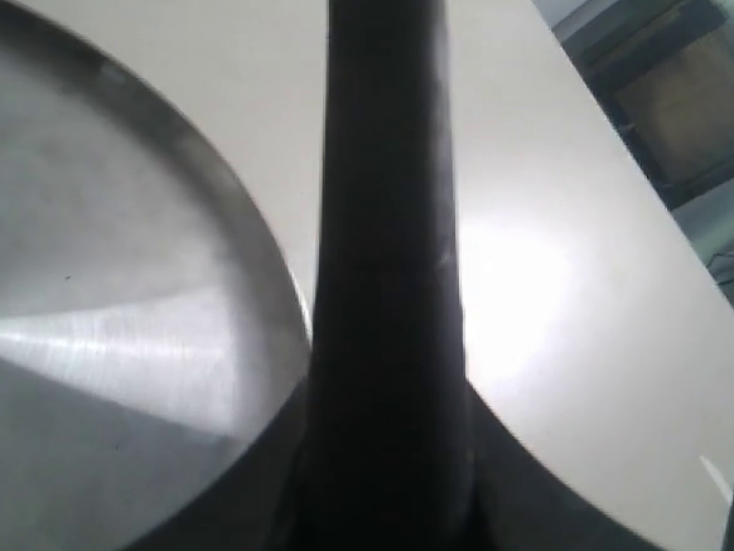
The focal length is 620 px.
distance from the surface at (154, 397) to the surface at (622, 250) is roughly 55.4 cm
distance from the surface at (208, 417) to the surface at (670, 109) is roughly 298.2 cm
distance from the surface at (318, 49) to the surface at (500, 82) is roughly 28.1 cm
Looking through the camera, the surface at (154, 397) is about 22.1 cm away.
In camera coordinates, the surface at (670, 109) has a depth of 273.7 cm.
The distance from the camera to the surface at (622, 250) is 65.0 cm.
